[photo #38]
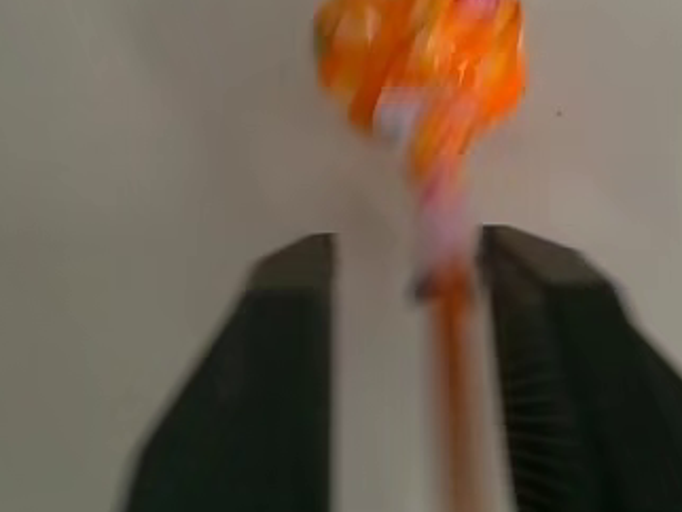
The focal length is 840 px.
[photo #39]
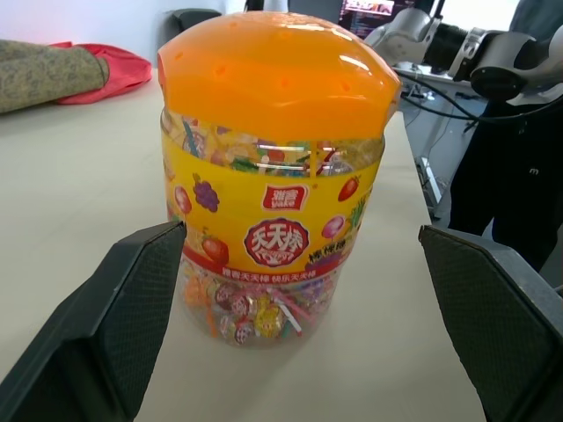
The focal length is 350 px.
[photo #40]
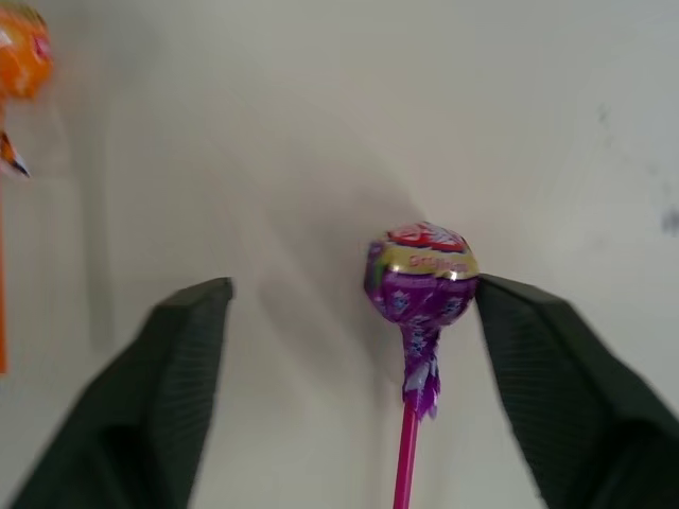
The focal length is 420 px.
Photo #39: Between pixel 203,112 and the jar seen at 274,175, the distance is 4.0 centimetres.
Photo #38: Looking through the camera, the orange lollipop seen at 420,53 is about 9.7 centimetres away.
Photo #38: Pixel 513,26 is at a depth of 10.1 centimetres.
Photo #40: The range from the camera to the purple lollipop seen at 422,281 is 9.5 centimetres.
